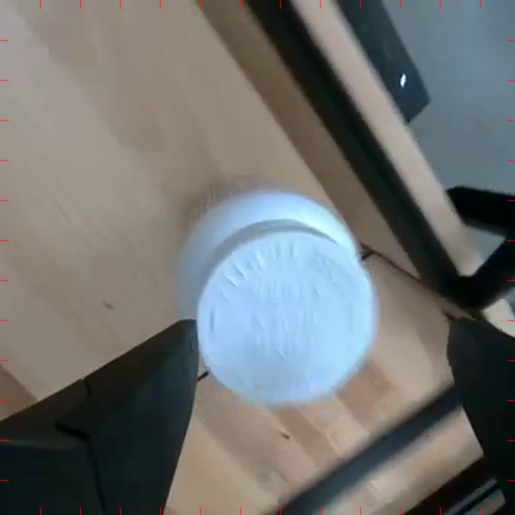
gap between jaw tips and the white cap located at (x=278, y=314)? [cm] 2.8
